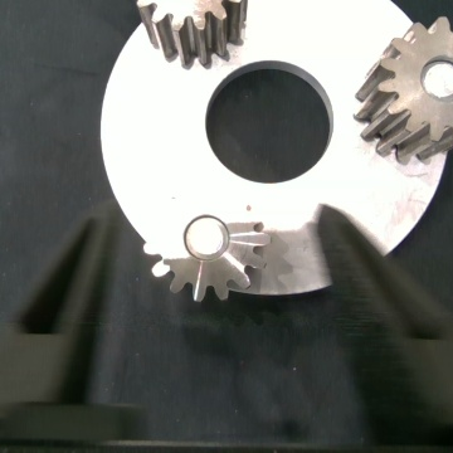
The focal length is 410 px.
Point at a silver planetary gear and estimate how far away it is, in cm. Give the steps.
Position in the image: (222, 243)
Edges: (174, 277), (263, 232)
Apparent size = sqrt((263 - 174)^2 + (277 - 232)^2) = 100 px
True size: about 3.4 cm
Distance from the camera = focal length * true size / apparent size = 410 * 3.4 / 100 = 13.9 cm
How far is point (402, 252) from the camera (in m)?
0.166
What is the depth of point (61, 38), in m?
0.185
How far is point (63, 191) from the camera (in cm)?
17.9
